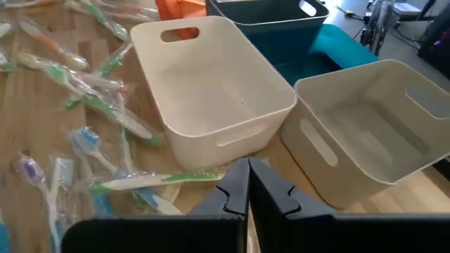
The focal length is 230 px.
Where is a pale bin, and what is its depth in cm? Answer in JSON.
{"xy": [366, 130], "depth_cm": 33.0}
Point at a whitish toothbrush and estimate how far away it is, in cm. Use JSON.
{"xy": [114, 27], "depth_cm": 40.0}
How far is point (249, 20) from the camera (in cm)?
47.5
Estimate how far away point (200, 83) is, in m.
0.352
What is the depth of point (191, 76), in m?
0.358
